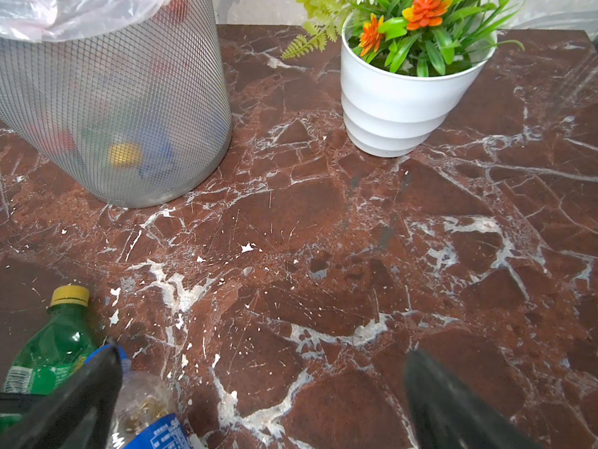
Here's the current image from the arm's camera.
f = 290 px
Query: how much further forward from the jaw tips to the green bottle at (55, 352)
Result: 0.094 metres
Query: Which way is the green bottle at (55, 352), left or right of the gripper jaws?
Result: left
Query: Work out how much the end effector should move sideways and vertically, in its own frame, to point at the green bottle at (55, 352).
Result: left 0.161 metres; down 0.120 metres
